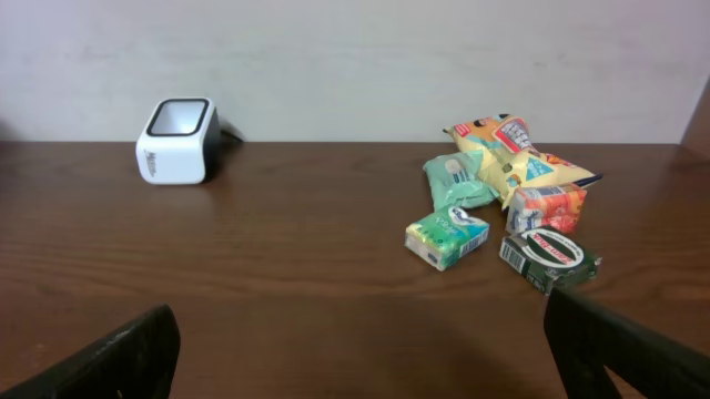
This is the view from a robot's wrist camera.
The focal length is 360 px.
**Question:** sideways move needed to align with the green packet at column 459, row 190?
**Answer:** right: 12.3 centimetres

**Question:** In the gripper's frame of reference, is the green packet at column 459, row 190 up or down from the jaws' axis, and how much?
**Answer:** down: 9.4 centimetres

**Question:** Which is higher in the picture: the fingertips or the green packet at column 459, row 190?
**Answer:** the green packet at column 459, row 190

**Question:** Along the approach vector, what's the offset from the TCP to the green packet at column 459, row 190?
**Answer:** about 31.3 centimetres

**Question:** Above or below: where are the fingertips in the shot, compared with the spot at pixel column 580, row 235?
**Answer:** below

